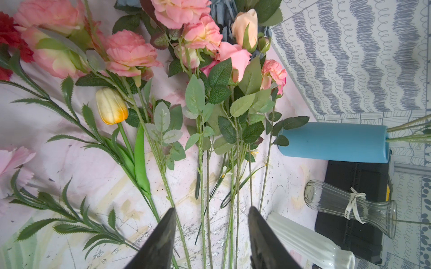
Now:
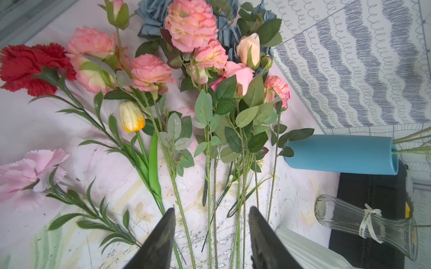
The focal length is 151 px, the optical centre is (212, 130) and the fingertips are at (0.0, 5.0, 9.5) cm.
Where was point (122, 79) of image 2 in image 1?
[95, 60]
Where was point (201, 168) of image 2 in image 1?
[193, 160]
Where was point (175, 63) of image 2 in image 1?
[160, 42]
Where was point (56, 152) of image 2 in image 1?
[16, 152]
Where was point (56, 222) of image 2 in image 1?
[27, 230]
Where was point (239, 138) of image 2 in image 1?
[233, 128]
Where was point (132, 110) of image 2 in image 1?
[111, 99]
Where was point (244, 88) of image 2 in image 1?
[240, 74]
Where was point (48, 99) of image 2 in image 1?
[2, 86]
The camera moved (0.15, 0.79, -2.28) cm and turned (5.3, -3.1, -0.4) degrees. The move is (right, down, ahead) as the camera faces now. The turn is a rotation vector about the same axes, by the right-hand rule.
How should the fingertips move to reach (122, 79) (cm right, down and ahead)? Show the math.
In image 1: (95, 60)
Lens distortion: small, but non-square pixels can throw off triangulation
Estimated depth ≈ 18.7 cm
Right of the camera ≈ -11.1 cm
Down from the camera ≈ -6.0 cm
From the fingertips = (right, down, depth) - fingertips = (-11.1, -6.0, 18.7) - (0.0, 5.0, 9.5) = (-11.1, -11.0, 9.2) cm
If I closed now, would that point be between the fingertips? no
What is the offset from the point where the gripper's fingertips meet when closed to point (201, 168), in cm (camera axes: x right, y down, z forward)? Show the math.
In image 1: (193, 160)
Lens distortion: small
Corrected for the turn = (193, 160) rotated by (-5.3, 3.1, 0.4) degrees = (201, 175)
Shift in y = 175 - 168 = 7 px, too small to triangulate
Estimated depth ≈ 31.1 cm
Right of the camera ≈ -2.3 cm
Down from the camera ≈ 7.3 cm
From the fingertips = (right, down, depth) - fingertips = (-2.3, 7.3, 31.1) - (0.0, 5.0, 9.5) = (-2.3, 2.3, 21.6) cm
If I closed now, would that point be between the fingertips? no
